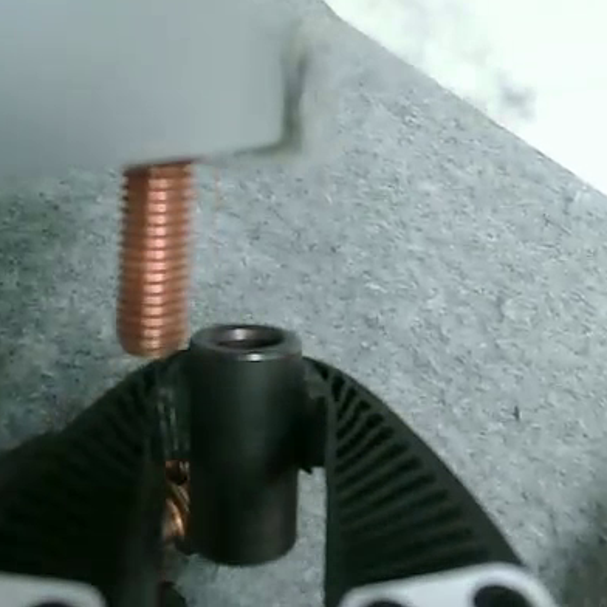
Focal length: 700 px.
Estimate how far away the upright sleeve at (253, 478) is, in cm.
11.2
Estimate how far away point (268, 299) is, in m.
0.261
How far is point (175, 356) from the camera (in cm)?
11.6
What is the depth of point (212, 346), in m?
0.111
